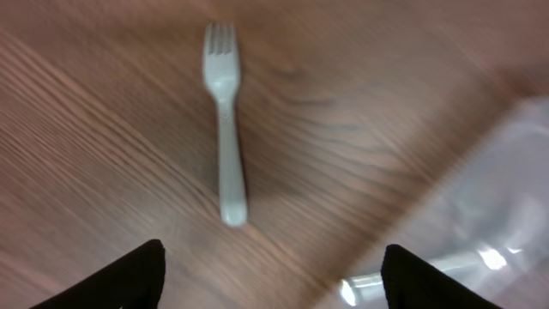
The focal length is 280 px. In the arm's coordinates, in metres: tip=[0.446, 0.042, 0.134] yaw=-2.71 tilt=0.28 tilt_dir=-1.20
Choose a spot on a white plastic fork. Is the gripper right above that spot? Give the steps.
White plastic fork: at (221, 67)
Where the gripper would land: (271, 167)
Gap right in the image ~ -0.040 m
Gap up in the image ~ 0.079 m
Image right, in the arm's axes = (cos(yaw), sin(yaw)) = (cos(-2.71), sin(-2.71)) = (-0.908, -0.418)
Image up, in the arm's axes = (-sin(yaw), cos(yaw)) = (0.418, -0.908)
Move = gap right * image right + gap up * image up = -0.040 * (-0.908, -0.418) + 0.079 * (0.418, -0.908) = (0.069, -0.055) m
Goal = tip + move = (0.446, 0.042) + (0.069, -0.055) = (0.515, -0.013) m
Length of the move = sqrt(0.069**2 + (-0.055)**2) = 0.088 m
Lined up (within 0.02 m)? 0.088 >= 0.02, so no
